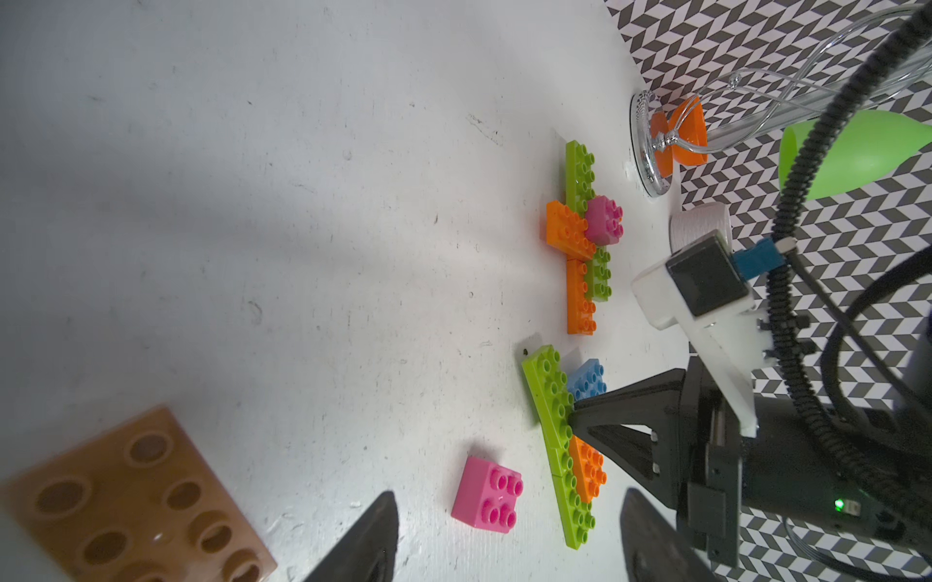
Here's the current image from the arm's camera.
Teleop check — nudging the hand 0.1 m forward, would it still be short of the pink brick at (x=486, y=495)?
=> No
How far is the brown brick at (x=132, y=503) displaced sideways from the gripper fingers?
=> 0.097 m to the left
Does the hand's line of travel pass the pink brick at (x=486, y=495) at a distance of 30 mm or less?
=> No
